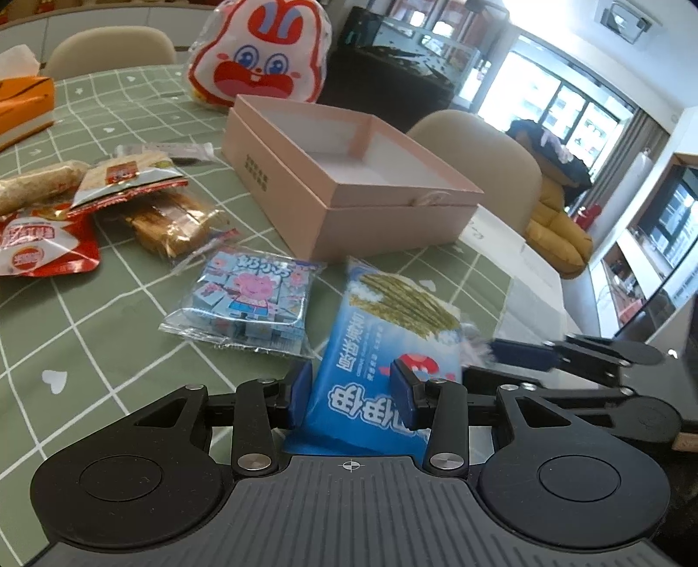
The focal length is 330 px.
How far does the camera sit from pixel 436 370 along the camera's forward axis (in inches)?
7.01

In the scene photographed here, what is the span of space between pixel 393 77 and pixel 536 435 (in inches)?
88.28

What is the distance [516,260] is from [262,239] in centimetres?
32.6

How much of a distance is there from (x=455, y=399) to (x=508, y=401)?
1.6 cm

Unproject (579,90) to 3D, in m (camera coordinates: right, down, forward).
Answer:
(3.058, -2.629, 2.908)

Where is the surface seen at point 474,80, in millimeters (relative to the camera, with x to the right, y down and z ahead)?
(837, -1398, 1748)

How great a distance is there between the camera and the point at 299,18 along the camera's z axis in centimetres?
35.0

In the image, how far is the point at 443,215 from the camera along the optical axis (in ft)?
0.950

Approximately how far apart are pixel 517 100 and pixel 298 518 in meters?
4.682

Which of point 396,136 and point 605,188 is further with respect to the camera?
point 605,188

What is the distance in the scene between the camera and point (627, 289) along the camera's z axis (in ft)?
7.550

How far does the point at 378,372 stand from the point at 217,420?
9.4 centimetres

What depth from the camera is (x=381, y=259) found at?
0.267 meters

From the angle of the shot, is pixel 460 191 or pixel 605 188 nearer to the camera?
pixel 460 191

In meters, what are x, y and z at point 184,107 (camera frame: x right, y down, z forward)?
(-0.241, -0.265, 0.380)

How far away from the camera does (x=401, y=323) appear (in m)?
0.192

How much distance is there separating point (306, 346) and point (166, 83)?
540 mm

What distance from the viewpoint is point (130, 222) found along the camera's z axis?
0.573 feet

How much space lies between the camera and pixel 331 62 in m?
1.944

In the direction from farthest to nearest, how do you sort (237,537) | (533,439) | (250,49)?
(250,49) > (533,439) > (237,537)

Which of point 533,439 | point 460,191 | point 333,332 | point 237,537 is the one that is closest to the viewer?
point 237,537

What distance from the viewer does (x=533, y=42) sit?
113.07 inches

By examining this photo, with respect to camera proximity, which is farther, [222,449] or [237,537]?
[222,449]
